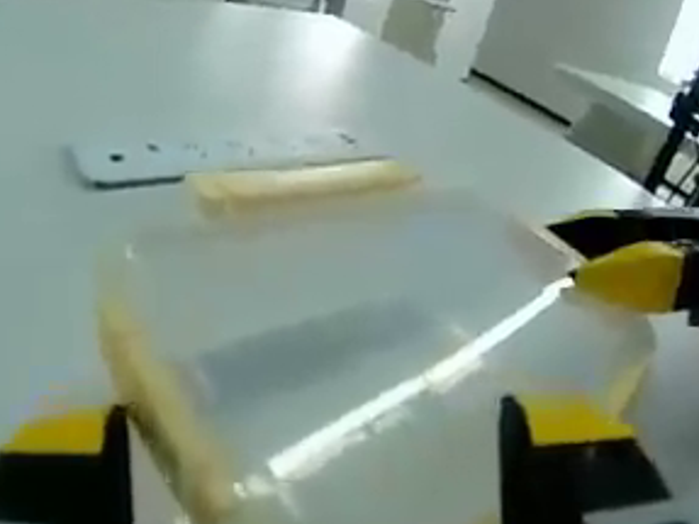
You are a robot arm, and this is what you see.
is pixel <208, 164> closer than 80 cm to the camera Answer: Yes
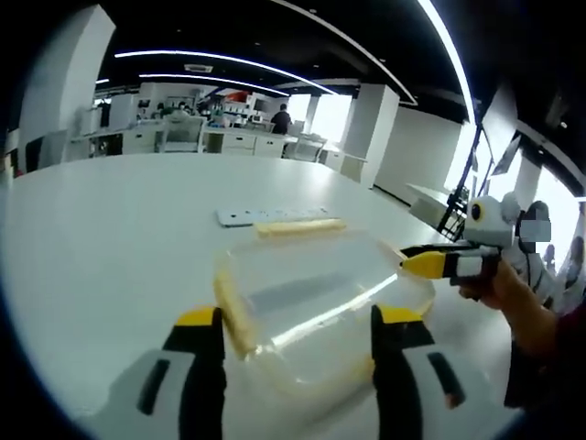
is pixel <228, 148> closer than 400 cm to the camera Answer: Yes
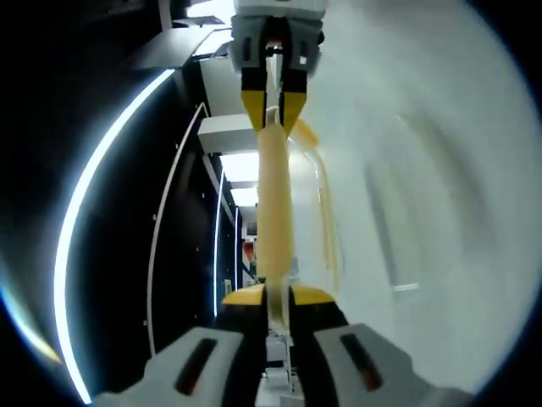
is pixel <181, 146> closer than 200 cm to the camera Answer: No
